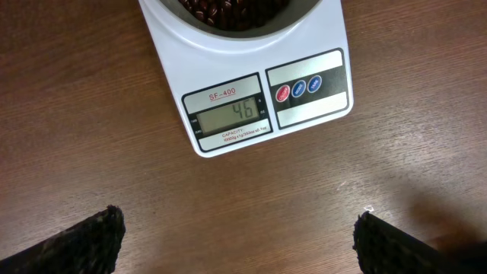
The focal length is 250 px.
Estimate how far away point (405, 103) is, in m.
0.25
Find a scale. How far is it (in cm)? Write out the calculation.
Position in the image: (171, 65)
Endpoints: (167, 81), (345, 27)
Apparent size = sqrt((345 - 167)^2 + (81 - 27)^2) = 186 px
True size ≈ 15.3 cm
Depth = focal length * true size / apparent size = 250 * 15.3 / 186 = 20.6 cm
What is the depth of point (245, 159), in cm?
24.8
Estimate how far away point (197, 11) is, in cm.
16.7
